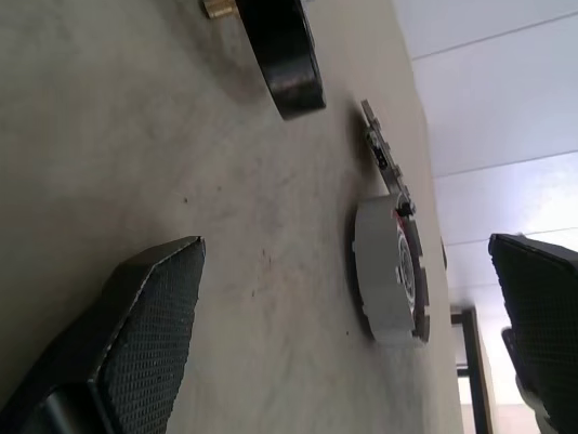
Which is at a greater distance from the camera, pixel x=200, y=54 or pixel x=349, y=357?
=> Pixel x=349, y=357.
which is deeper pixel x=107, y=331 or pixel x=318, y=274
=> Pixel x=318, y=274.
Need depth of pixel x=34, y=354 from the camera.
=> Approx. 6.8 cm.
Distance of pixel x=573, y=170 from the lens?
=> Approx. 89.2 cm.
what depth is pixel x=293, y=318 at
=> Approx. 15.6 cm.
What's the length of the vector from pixel x=34, y=354 to pixel x=349, y=357?
=> Approx. 16.3 cm.
